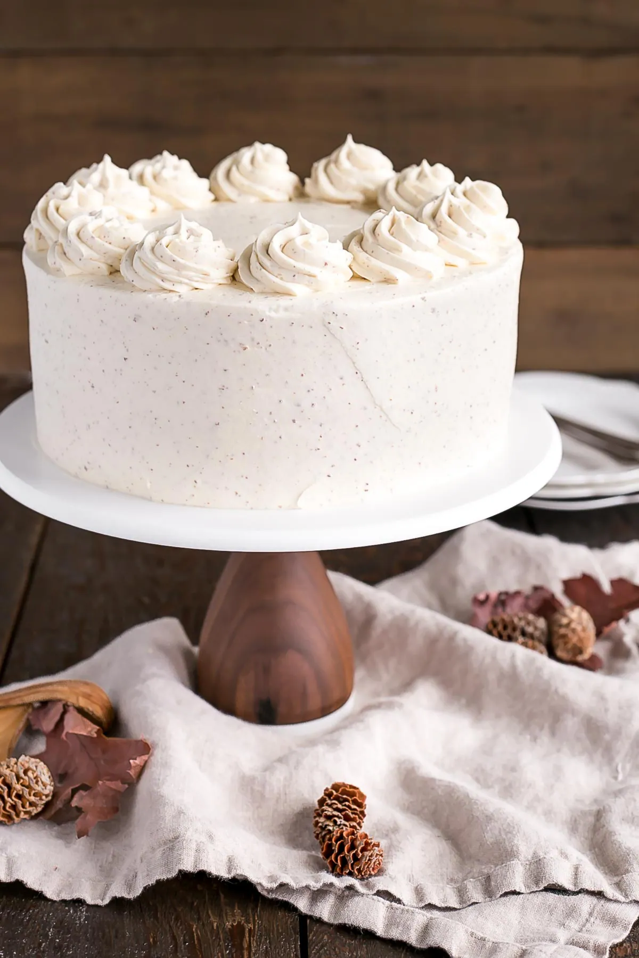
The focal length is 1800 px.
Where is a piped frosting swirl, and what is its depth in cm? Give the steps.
Position in the image: (178, 259)
Edge pixels: (122, 263), (234, 257)
Size in the image = √((234 − 122)² + (263 − 257)²) = 112 px
True size ≈ 4.8 cm
Distance = focal length × true size / size in the image = 1800 × 4.8 / 112 = 77.1 cm
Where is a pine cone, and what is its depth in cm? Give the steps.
Position in the image: (338, 809)
Edge pixels: (314, 834), (359, 790)
Size in the image = √((359 − 314)² + (834 − 790)²) = 63 px
True size ≈ 2.7 cm
Distance = focal length × true size / size in the image = 1800 × 2.7 / 63 = 77.1 cm
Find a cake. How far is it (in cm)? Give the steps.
Position in the image: (272, 329)
Edge pixels: (31, 329), (514, 329)
Size in the image = 514 − 31 = 483 px
True size ≈ 21.1 cm
Distance = focal length × true size / size in the image = 1800 × 21.1 / 483 = 78.6 cm
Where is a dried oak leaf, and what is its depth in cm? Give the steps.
Position in the image: (85, 765)
Edge pixels: (52, 702), (112, 816)
Size in the image = √((112 − 52)² + (816 − 702)²) = 129 px
True size ≈ 5.7 cm
Distance = focal length × true size / size in the image = 1800 × 5.7 / 129 = 79.5 cm
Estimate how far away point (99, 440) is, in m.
0.801
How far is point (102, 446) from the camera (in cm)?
80.0
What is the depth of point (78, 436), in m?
0.810
